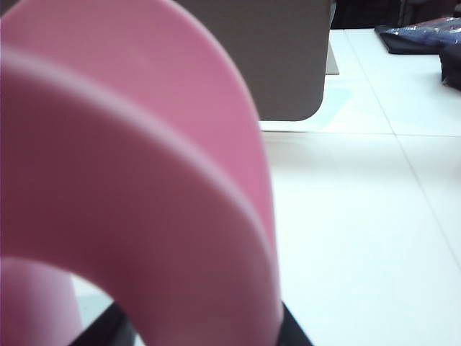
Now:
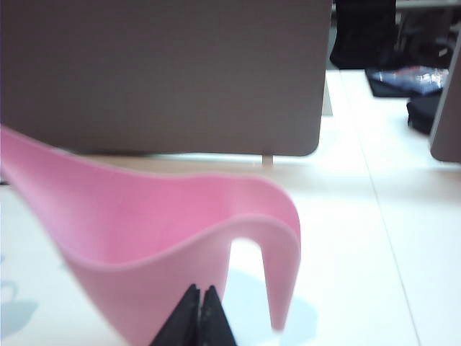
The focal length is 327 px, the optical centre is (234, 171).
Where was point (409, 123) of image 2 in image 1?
[444, 79]
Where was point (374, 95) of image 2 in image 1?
[389, 52]
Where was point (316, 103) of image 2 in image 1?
[320, 31]
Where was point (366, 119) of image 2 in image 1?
[384, 77]
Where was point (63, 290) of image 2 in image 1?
out of view
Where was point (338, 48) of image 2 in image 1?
[338, 23]
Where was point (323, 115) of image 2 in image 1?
[328, 74]
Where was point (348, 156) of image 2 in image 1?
[365, 121]
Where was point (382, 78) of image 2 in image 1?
[397, 32]
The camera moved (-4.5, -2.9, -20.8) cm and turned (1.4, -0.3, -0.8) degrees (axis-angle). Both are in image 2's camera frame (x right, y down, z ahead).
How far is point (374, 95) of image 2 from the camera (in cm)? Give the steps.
In image 1: (389, 52)
Lens distortion: small
Corrected for the turn = (389, 52) rotated by (-1.4, 0.3, 0.8) degrees = (391, 63)
Disparity in y = 63 − 95 = -32 px
Pixels from centre = 63 − 171 = -108 px
Depth = (focal length × move down − pixels from centre × move ahead) / disparity = (327 × (-2.9) − (-108) × (-20.8)) / (-32) = (-948.3 − 2246.4) / (-32) = -3194.7 / (-32) = 99.8 cm
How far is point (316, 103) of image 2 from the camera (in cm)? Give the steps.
In image 1: (320, 31)
Lens distortion: small
Corrected for the turn = (320, 31) rotated by (-1.4, 0.3, 0.8) degrees = (323, 41)
Disparity in y = 41 − 103 = -62 px
Pixels from centre = 41 − 171 = -130 px
Depth = (focal length × move down − pixels from centre × move ahead) / disparity = (327 × (-2.9) − (-130) × (-20.8)) / (-62) = (-948.3 − 2704) / (-62) = -3652.3 / (-62) = 58.9 cm
